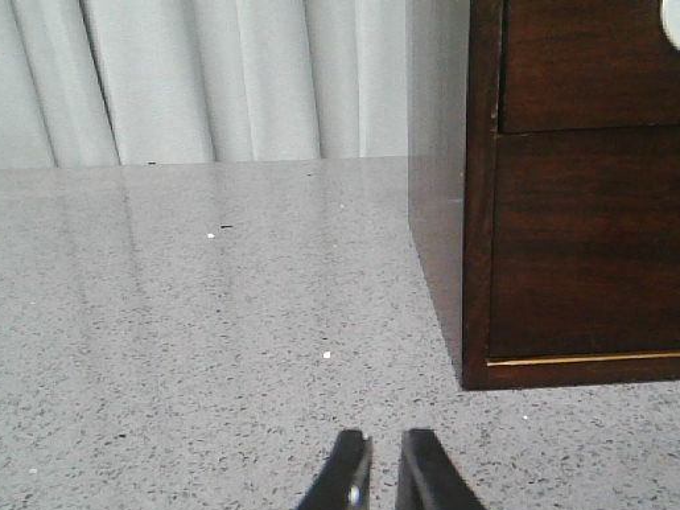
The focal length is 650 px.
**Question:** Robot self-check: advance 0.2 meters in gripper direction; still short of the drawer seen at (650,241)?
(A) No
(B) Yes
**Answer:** A

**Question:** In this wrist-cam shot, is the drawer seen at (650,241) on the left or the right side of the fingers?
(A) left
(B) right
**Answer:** B

